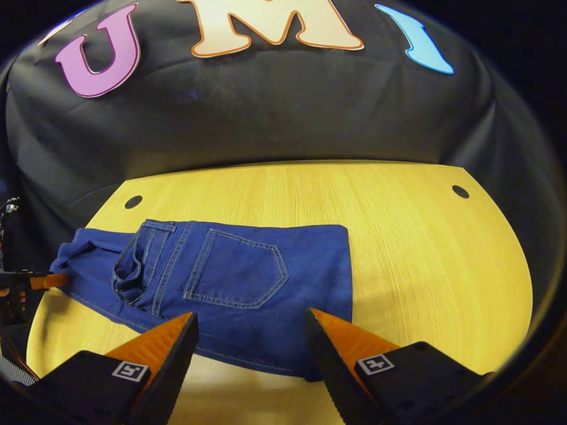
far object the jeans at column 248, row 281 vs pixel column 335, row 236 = Pixel column 335, row 236
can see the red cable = False
